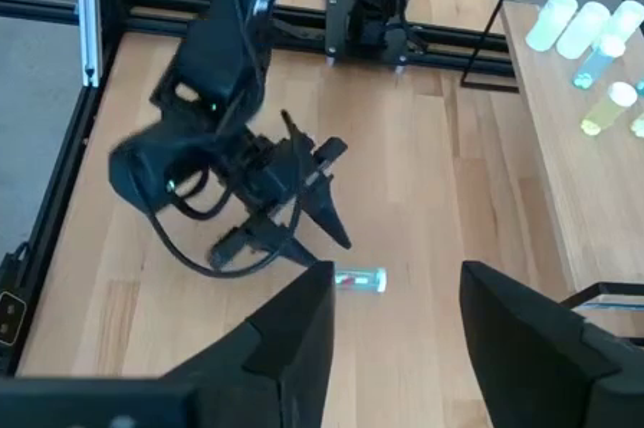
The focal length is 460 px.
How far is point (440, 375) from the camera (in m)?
0.503
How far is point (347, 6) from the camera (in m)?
0.719
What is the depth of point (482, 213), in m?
0.614
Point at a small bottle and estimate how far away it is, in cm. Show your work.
Pixel: (621, 96)
Edges: (585, 132), (630, 86)
Apparent span = √((630 − 585)² + (132 − 86)²) = 64 px
Real span ≈ 6.3 cm
Depth = focal length × real span / apparent span = 460 × 6.3 / 64 = 45.3 cm
